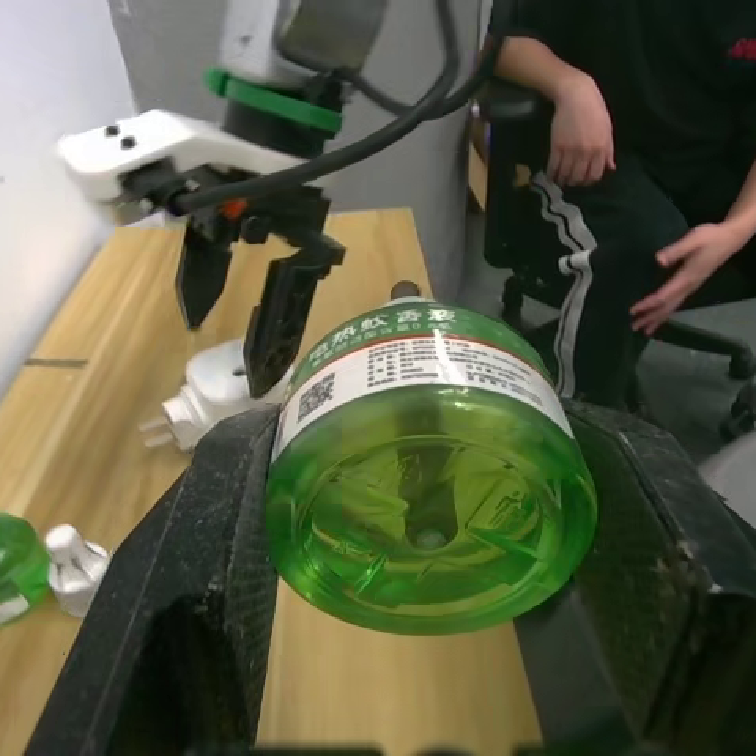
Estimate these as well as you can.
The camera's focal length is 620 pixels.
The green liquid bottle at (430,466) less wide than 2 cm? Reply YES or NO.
NO
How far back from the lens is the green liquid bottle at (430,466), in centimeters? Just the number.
7.4
